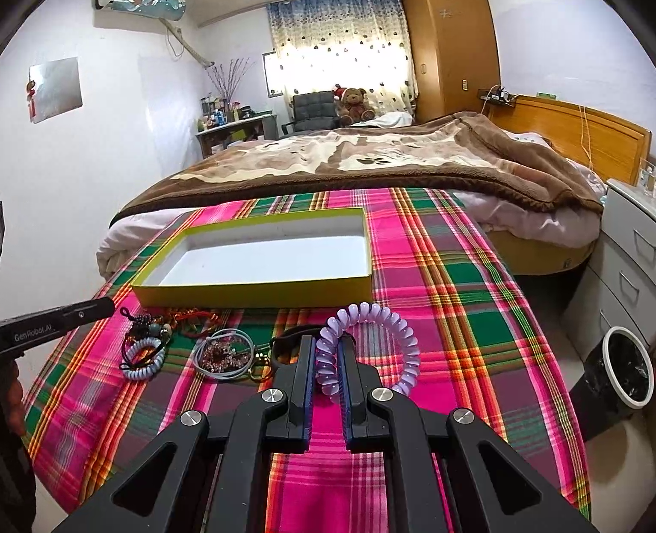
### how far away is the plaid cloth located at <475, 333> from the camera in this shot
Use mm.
191 millimetres

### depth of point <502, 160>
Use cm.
81.6 centimetres

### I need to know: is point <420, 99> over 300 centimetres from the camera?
no

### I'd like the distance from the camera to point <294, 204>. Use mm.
462 millimetres

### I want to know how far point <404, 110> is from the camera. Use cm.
222.6 centimetres

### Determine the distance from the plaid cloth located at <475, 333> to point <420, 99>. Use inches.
103.2 inches

